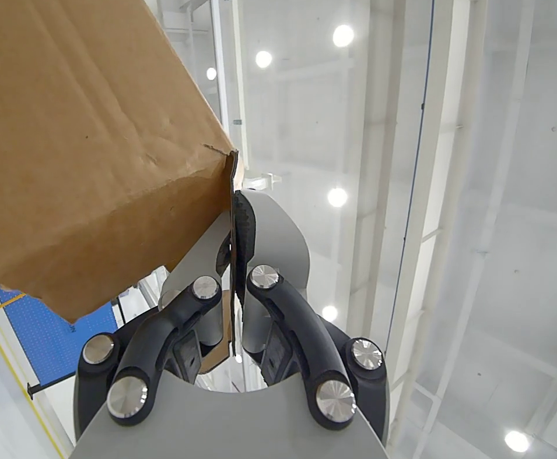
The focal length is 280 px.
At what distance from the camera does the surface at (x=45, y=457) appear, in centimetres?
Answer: ~240.3 cm.
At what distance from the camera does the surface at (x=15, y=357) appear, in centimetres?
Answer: ~239.7 cm.
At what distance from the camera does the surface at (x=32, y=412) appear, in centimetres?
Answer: ~247.1 cm.
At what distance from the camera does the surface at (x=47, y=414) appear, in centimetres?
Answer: ~273.1 cm.
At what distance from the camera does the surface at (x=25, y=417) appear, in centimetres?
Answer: ~227.3 cm.
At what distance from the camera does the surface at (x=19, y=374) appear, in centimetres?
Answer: ~240.2 cm.
